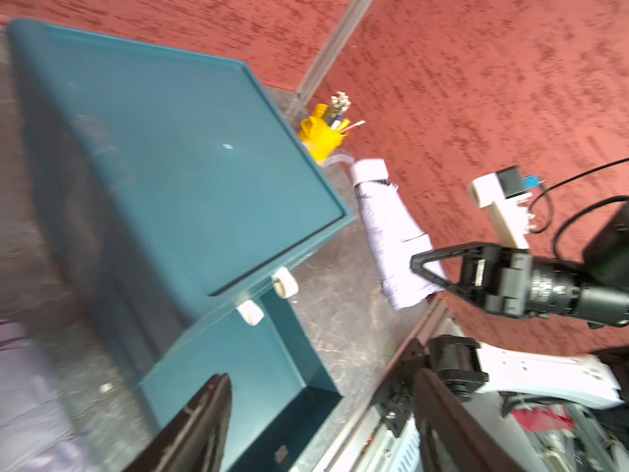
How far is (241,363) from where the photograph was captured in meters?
0.355

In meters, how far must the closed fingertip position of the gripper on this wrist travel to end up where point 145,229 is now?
0.120

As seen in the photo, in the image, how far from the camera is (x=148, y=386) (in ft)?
0.947

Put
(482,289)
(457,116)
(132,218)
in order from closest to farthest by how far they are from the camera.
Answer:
(132,218) → (482,289) → (457,116)

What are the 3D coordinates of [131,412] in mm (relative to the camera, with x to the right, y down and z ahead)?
(-185, 168, 275)

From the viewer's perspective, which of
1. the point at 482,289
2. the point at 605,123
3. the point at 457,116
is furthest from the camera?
the point at 457,116

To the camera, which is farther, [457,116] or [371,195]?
[457,116]

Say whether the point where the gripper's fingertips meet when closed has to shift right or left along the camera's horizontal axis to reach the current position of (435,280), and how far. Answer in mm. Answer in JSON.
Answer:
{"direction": "right", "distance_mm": 138}

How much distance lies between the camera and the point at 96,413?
260 mm

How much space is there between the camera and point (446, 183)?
679 millimetres

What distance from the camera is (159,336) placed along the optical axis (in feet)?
0.555

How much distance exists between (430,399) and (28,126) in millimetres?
293

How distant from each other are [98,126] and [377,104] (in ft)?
2.400

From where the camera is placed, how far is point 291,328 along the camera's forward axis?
1.259ft

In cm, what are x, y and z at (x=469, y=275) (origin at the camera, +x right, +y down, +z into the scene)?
(17.1, 4.1, 28.8)

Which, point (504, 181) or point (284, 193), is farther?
point (504, 181)

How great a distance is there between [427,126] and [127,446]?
2.565 ft

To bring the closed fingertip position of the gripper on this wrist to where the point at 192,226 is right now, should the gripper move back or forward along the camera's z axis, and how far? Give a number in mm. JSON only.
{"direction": "forward", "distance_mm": 69}

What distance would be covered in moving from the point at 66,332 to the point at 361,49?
850mm

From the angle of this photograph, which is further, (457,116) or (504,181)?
(457,116)

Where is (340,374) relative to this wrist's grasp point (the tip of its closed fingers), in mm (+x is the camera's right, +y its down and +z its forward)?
(42, 165, 345)

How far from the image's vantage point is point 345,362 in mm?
457

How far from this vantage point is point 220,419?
9.0cm

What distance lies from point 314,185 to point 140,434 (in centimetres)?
29.1

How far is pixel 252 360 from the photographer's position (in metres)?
0.366

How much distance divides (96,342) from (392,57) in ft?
2.682

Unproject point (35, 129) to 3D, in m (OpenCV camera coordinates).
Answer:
(-0.194, -0.069, 0.188)
